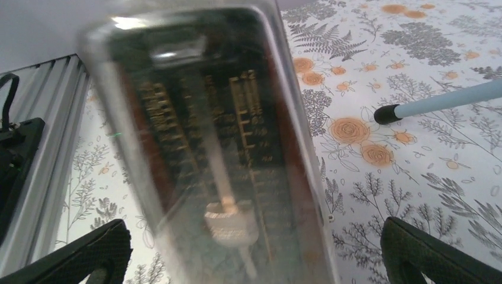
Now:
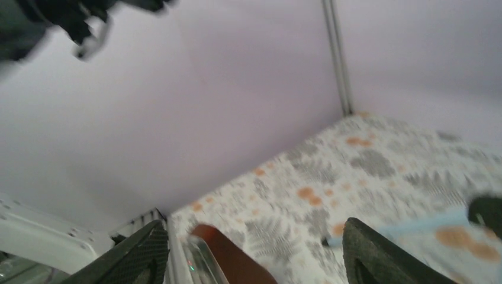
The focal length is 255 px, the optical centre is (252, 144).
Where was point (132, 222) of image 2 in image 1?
[38, 65]
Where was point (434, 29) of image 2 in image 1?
out of view
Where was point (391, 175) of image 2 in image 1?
[450, 62]
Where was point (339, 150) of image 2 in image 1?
[369, 18]
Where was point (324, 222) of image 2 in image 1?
[319, 111]
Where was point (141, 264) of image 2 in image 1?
on the gripper
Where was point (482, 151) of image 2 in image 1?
out of view
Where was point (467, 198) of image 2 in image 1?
out of view
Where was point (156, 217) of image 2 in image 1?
[72, 65]
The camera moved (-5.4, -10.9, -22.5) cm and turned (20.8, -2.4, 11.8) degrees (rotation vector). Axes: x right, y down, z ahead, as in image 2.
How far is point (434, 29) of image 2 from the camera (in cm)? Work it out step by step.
Same point in image 1: out of view, so can't triangulate
Depth ≈ 54.2 cm
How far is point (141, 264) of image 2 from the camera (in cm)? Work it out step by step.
Same point in image 1: it moves with the camera, so can't triangulate
Depth ≈ 6.2 cm
